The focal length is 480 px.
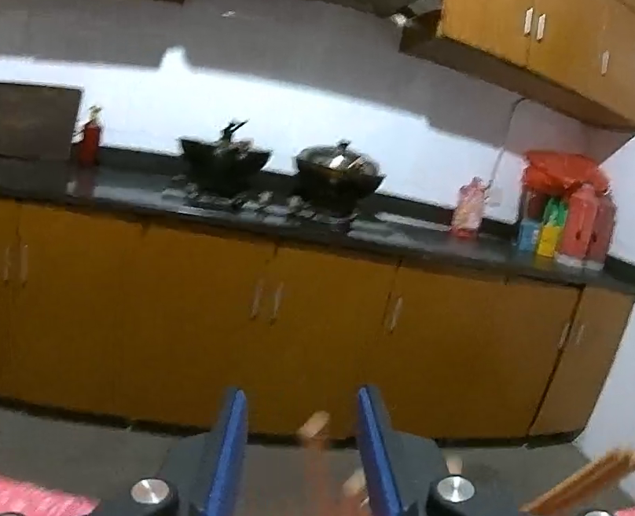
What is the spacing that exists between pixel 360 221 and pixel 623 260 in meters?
1.23

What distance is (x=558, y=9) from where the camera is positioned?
61.45 inches

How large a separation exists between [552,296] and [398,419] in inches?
28.36

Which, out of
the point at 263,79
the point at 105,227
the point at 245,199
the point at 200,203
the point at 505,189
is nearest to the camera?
the point at 105,227

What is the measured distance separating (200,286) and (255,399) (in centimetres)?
41.8

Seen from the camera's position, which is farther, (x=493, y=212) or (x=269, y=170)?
(x=493, y=212)

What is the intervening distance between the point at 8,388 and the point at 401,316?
130.3 centimetres

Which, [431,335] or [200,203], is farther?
[431,335]

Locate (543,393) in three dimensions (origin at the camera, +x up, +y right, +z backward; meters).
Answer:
(-0.532, 0.913, -1.739)

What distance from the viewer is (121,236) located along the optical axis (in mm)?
1255

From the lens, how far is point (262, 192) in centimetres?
165.8

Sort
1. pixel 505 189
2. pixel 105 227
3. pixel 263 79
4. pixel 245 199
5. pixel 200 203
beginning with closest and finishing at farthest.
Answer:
pixel 105 227
pixel 200 203
pixel 245 199
pixel 263 79
pixel 505 189

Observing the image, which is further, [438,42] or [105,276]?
[438,42]

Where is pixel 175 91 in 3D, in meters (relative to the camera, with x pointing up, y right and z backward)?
(0.638, -0.533, -1.709)

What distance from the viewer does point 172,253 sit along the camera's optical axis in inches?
51.16

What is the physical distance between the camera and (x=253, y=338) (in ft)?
4.66

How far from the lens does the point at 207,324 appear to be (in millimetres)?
1376

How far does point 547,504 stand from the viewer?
0.784 ft

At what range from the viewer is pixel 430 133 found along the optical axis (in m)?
1.96

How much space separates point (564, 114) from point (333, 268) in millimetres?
1509

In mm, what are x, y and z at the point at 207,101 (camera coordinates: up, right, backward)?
(599, -413, -1744)

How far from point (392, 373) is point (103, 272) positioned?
964 mm

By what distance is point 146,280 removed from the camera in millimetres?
1304
